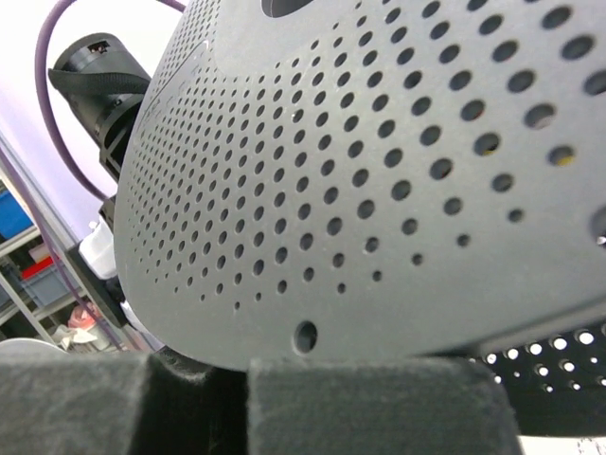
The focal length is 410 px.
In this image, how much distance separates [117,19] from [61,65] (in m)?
0.36

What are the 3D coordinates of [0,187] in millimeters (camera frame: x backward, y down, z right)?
(-2118, -221, -1661)

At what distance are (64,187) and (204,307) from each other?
0.65 m

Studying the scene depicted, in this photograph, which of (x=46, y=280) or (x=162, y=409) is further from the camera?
(x=46, y=280)

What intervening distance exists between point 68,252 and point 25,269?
6.239 ft

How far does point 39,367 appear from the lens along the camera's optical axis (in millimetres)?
32

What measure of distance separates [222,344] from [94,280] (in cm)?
49.6

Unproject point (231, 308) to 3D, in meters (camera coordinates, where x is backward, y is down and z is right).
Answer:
(-0.076, 0.015, -0.013)

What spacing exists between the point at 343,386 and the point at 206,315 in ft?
0.17

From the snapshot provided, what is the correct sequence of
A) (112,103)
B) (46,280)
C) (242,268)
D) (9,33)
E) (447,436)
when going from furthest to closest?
(46,280)
(9,33)
(112,103)
(242,268)
(447,436)

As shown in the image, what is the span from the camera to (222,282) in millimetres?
80

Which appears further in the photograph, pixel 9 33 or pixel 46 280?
pixel 46 280

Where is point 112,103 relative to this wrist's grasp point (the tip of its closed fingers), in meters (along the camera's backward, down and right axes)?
(-0.103, -0.098, -0.104)

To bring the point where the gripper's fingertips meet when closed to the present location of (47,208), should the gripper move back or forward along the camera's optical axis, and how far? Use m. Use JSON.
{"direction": "forward", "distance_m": 0.467}

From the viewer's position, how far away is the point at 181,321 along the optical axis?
85 millimetres

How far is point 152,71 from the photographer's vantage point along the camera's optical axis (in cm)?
56.7

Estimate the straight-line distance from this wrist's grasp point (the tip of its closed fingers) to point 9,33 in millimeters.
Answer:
636

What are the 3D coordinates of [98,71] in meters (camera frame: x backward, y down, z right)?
(-0.248, -0.098, -0.128)

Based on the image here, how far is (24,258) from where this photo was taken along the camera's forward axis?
2.04m

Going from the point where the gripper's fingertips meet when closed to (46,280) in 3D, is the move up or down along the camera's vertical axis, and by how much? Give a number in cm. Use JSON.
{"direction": "down", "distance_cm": 24.7}

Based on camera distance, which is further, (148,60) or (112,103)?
(148,60)

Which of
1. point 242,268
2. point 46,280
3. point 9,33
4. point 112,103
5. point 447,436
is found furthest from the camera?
point 46,280

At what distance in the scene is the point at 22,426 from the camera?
0.094 feet

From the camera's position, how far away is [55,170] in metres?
0.61

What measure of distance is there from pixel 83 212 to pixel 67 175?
6.2cm

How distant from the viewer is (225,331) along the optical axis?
75mm

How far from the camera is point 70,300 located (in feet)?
6.70
